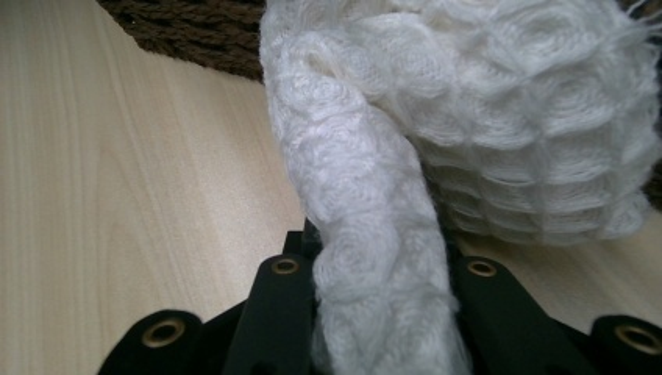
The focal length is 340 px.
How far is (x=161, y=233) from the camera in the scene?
0.133 m

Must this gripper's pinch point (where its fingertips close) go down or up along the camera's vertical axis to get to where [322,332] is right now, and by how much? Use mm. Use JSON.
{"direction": "down", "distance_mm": 19}

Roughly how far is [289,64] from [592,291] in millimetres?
113

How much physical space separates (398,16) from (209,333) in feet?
0.242

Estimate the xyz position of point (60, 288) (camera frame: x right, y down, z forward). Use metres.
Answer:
(-0.105, 0.039, 0.130)

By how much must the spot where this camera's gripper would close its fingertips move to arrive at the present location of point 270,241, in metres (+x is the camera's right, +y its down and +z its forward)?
(-0.031, 0.013, 0.014)

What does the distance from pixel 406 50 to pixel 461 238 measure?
0.060m

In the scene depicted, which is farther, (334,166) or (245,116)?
(245,116)

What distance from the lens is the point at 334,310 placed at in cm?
6.1

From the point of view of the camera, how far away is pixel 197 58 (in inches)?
6.21

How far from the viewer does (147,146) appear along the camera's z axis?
5.94 inches

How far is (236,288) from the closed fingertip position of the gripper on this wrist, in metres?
0.052

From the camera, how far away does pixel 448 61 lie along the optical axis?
0.207ft

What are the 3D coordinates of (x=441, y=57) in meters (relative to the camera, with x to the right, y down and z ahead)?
(0.021, -0.025, 0.064)

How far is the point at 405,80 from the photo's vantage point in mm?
68

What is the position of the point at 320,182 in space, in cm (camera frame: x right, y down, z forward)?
(-0.2, -0.1, 7.0)

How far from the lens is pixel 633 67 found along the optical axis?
0.055m

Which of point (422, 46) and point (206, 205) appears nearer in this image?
point (422, 46)

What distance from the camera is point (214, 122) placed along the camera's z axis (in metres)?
0.151

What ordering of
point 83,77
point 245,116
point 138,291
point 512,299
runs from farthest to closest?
point 83,77
point 245,116
point 138,291
point 512,299

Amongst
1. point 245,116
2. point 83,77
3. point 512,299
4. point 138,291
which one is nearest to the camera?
point 512,299

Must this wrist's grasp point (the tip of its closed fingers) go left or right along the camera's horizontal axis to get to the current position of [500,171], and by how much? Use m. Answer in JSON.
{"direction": "right", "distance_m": 0.026}

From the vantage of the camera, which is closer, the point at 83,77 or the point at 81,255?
the point at 81,255

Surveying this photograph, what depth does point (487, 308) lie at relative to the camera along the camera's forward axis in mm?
62

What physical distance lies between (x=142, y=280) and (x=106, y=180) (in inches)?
1.99

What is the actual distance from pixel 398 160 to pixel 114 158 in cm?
13.7
